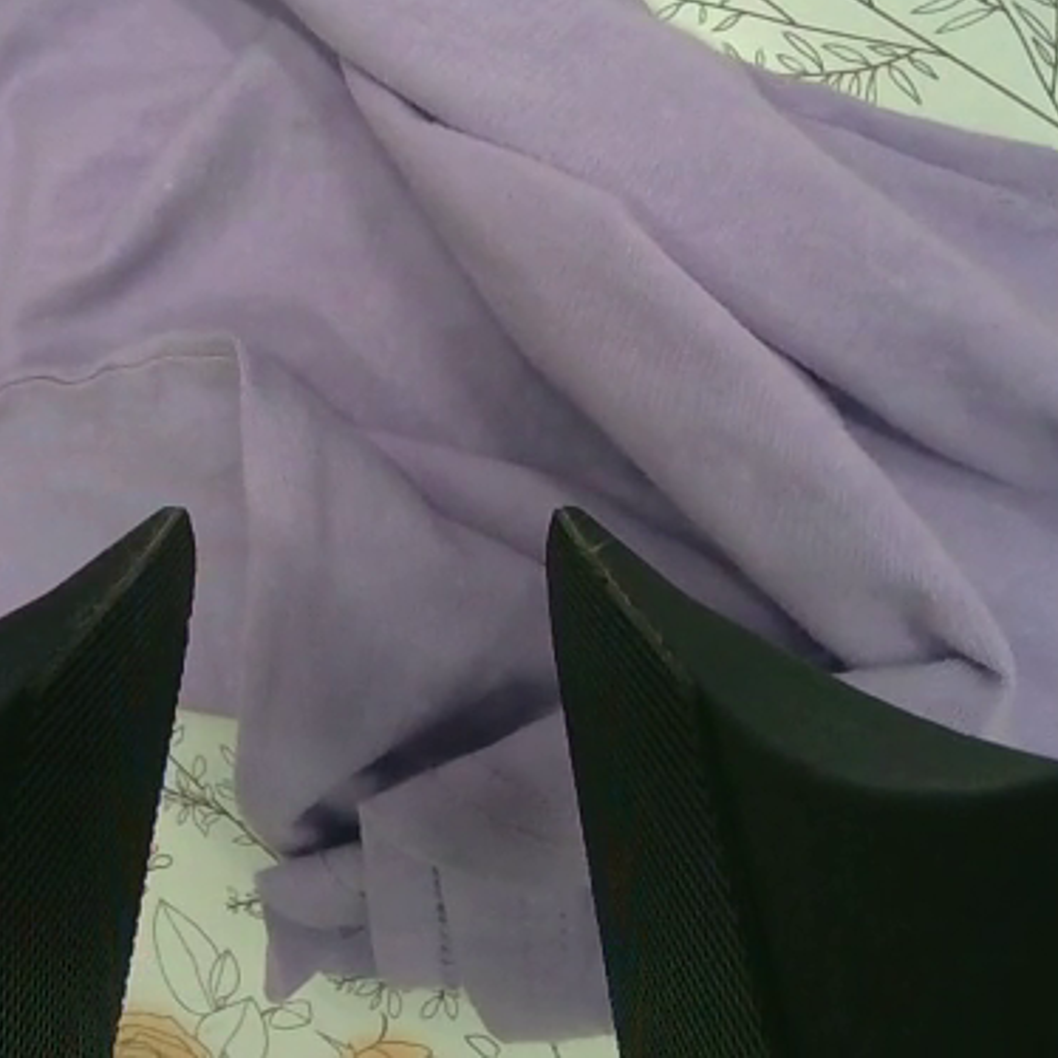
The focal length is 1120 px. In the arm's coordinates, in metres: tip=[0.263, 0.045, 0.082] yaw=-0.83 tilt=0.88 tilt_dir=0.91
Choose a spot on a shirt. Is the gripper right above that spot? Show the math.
Shirt: at (38, 125)
Where the gripper would land: (436, 487)
Error right in the image ~ -0.085 m
Error up in the image ~ 0.073 m
Image right, in the arm's axes = (cos(yaw), sin(yaw)) = (cos(-0.83), sin(-0.83)) = (0.675, -0.738)
Image up, in the arm's axes = (-sin(yaw), cos(yaw)) = (0.738, 0.675)
Move = error right * image right + error up * image up = -0.085 * (0.675, -0.738) + 0.073 * (0.738, 0.675) = (-0.004, 0.112) m
Goal = tip + move = (0.263, 0.045) + (-0.004, 0.112) = (0.259, 0.157) m
Length of the move = sqrt((-0.004)**2 + 0.112**2) = 0.112 m
Lined up (within 0.02 m)? 0.112 >= 0.02, so no
